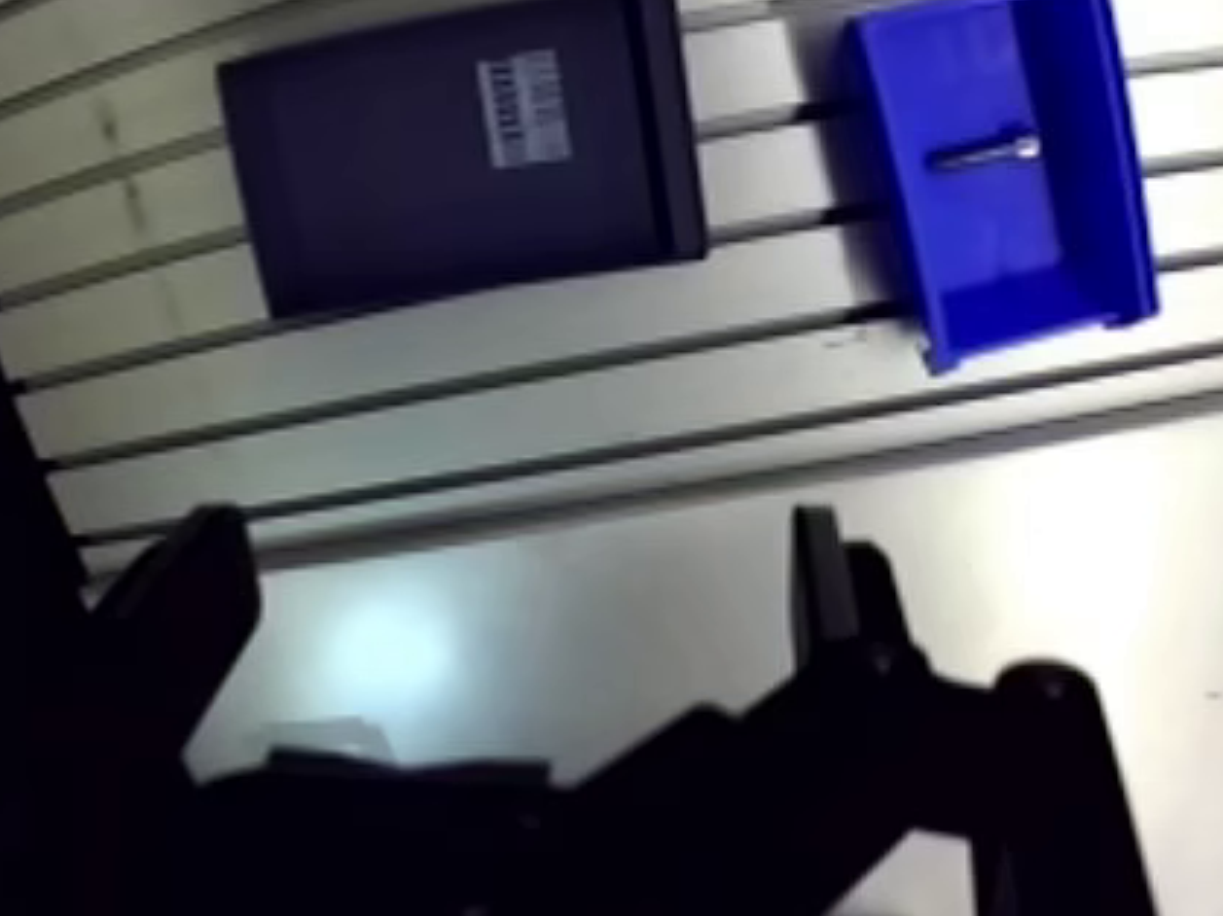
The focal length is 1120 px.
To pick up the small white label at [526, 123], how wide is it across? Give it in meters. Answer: about 0.035 meters
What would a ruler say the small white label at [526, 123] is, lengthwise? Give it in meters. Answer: about 0.052 meters
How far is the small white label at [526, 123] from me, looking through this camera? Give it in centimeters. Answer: about 48.8 centimeters
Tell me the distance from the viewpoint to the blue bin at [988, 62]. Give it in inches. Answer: about 19.0 inches
